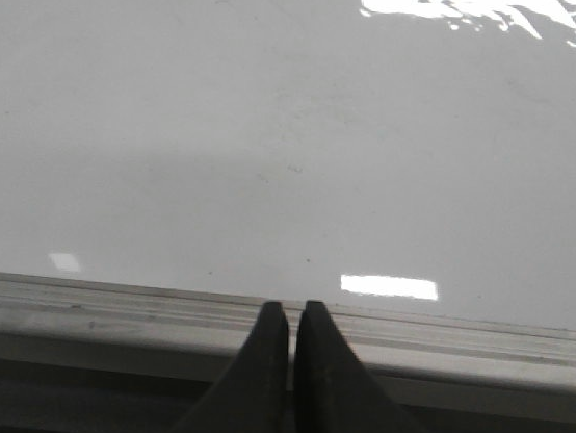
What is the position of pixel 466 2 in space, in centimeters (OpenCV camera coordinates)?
(6.6, -7.9, 18.6)

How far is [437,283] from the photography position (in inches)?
7.21

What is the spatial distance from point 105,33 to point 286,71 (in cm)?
7.1

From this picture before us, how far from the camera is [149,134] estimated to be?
19.3 cm

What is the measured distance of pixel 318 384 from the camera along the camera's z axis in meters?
0.08

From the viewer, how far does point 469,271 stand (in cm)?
18.2

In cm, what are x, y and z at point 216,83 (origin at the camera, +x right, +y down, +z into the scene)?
(-2.7, -5.0, 19.2)

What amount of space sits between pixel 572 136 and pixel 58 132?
18.8 cm

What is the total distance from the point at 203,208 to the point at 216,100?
0.04 meters

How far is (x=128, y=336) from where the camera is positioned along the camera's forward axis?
0.19 metres

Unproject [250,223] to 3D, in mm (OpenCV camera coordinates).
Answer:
(-14, 2, 189)

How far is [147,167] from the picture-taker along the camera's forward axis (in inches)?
7.58

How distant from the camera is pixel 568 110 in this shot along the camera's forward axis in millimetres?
181

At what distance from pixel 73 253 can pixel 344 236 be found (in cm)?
10.1

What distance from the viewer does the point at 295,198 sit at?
18.8 cm

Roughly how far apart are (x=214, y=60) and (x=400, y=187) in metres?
0.08

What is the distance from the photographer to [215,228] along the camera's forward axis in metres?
0.19

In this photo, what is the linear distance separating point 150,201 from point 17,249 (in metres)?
0.05
